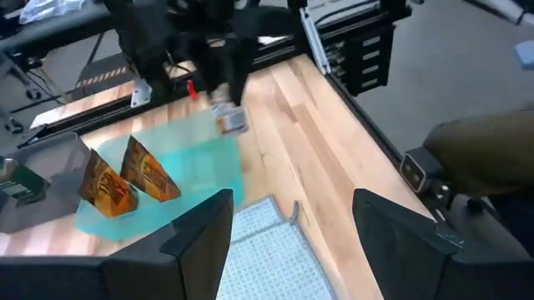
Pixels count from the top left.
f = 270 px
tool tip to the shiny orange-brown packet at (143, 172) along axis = 26.8 cm
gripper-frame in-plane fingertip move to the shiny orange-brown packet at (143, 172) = 19.7 cm left and 10.8 cm down
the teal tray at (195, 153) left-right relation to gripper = left
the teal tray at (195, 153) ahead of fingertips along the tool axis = 39.6 cm
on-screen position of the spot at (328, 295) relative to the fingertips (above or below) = below
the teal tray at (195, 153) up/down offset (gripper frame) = 12.6 cm down
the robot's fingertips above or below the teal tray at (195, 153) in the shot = below
